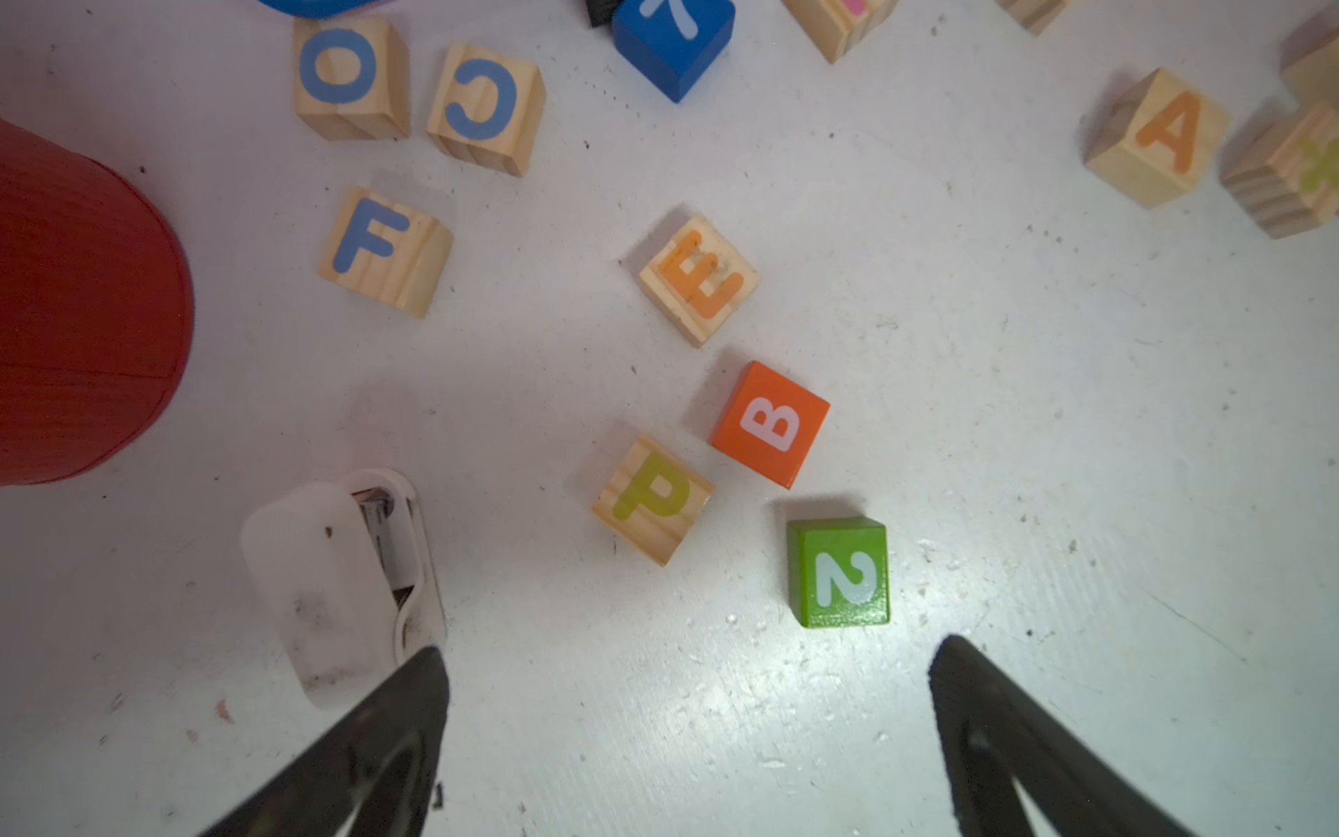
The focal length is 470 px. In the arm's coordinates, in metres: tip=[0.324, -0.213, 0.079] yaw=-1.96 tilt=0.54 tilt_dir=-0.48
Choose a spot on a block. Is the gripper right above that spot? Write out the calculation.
Block: pixel (653, 498)
Spot straight below the gripper: (661, 579)
Error right in the image ≈ -0.004 m
Error up in the image ≈ 0.028 m
Image right, in the arm's axes = (cos(yaw), sin(yaw)) = (cos(-1.96), sin(-1.96)) = (-0.379, -0.925)
Image up, in the arm's axes = (-sin(yaw), cos(yaw)) = (0.925, -0.379)
Move = error right × image right + error up × image up = -0.004 × (-0.379, -0.925) + 0.028 × (0.925, -0.379) = (0.027, -0.007) m
Target = tip + move = (0.324, -0.213) + (0.027, -0.007) = (0.351, -0.220) m
Length of the move = √(0.027² + (-0.007)²) = 0.028 m
Lined up (within 0.02 m)? 0.028 ≥ 0.02, so no
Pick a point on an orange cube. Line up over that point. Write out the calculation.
Orange cube: pixel (774, 416)
Spot straight below the gripper: (661, 579)
Error right in the image ≈ 0.036 m
Error up in the image ≈ 0.052 m
Image right, in the arm's axes = (cos(yaw), sin(yaw)) = (cos(-1.96), sin(-1.96)) = (-0.379, -0.925)
Image up, in the arm's axes = (-sin(yaw), cos(yaw)) = (0.925, -0.379)
Move = error right × image right + error up × image up = 0.036 × (-0.379, -0.925) + 0.052 × (0.925, -0.379) = (0.034, -0.053) m
Target = tip + move = (0.324, -0.213) + (0.034, -0.053) = (0.358, -0.266) m
Length of the move = √(0.034² + (-0.053)²) = 0.063 m
Lined up to begin with (within 0.02 m)? 0.063 ≥ 0.02, so no
